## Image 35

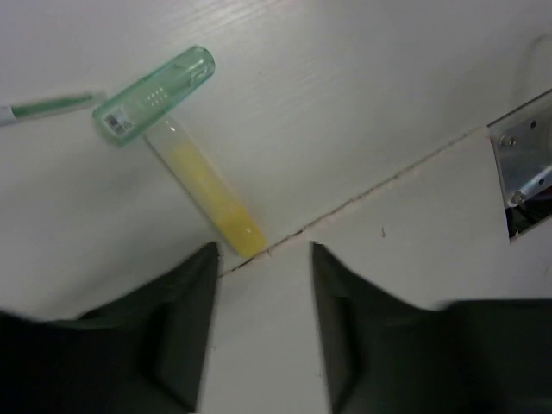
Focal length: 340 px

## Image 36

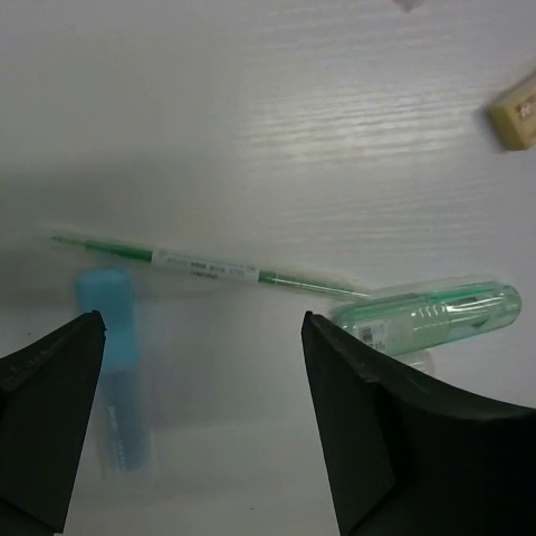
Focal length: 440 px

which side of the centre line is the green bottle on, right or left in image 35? Left
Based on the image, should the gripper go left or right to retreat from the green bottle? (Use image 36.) Left
